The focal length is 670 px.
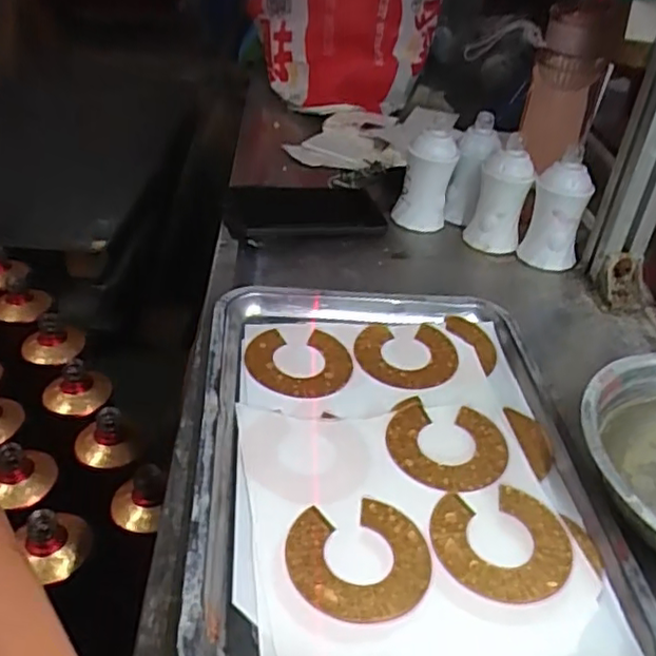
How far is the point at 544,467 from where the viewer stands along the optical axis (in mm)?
460

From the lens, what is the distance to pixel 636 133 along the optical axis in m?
0.617

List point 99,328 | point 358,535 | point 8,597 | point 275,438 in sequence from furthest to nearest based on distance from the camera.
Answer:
point 99,328 > point 275,438 > point 358,535 > point 8,597

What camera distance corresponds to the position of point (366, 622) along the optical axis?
0.359 meters

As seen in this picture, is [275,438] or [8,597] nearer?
[8,597]

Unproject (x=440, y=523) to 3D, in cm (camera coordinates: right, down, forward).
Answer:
(7.0, 12.2, 41.7)

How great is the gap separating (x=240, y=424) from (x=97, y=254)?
1.076 metres

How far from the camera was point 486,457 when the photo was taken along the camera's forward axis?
18.26 inches

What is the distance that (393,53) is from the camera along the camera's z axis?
39.83 inches

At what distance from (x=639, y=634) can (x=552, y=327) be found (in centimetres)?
34.5

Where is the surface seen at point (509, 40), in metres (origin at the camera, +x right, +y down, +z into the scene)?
(0.332, -0.524, 1.217)

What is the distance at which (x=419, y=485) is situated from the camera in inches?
17.33

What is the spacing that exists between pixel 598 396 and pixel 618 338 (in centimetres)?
20.6

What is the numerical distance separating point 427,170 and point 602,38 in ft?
0.701

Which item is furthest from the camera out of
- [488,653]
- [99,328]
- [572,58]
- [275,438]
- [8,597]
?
[99,328]

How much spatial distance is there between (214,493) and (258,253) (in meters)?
0.320

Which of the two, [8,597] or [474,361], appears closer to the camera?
[8,597]

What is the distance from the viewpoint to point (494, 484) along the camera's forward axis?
1.465 feet

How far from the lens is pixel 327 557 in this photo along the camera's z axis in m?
0.389

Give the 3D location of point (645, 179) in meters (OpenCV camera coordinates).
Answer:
(0.296, -0.138, 0.621)

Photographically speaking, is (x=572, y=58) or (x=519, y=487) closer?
(x=519, y=487)

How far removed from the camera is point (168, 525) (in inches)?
15.69

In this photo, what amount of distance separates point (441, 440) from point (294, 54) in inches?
31.05
